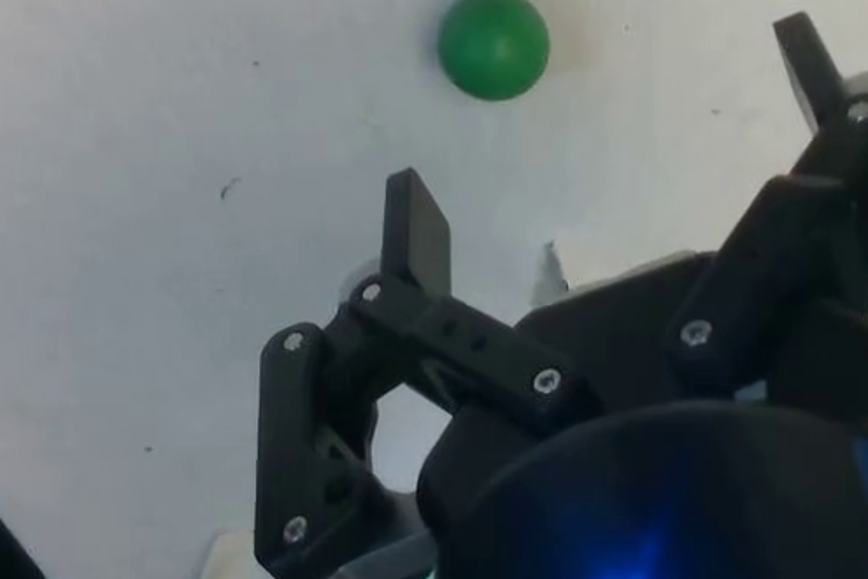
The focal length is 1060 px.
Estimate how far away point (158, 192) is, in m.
0.501
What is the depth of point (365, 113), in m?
0.469
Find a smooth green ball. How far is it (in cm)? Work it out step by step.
Pixel: (491, 34)
Edges: (454, 5), (532, 83)
Size in the image = √((532 - 454)² + (83 - 5)²) = 110 px
Physical size ≈ 4.2 cm
Distance from the camera = focal length · physical size / size in the image = 1060 · 4.2 / 110 = 40.5 cm
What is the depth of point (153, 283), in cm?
54.2
